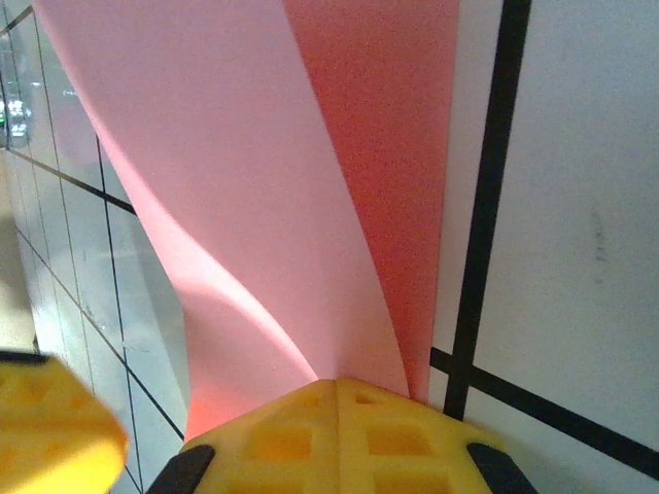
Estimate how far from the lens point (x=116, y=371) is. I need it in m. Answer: about 0.231 m
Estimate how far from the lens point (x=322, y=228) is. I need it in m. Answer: about 0.077 m
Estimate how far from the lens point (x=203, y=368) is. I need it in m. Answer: about 0.138 m
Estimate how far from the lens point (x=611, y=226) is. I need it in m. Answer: about 0.045 m
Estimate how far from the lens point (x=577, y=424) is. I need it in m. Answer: about 0.052 m
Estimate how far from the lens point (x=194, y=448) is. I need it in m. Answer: about 0.063 m
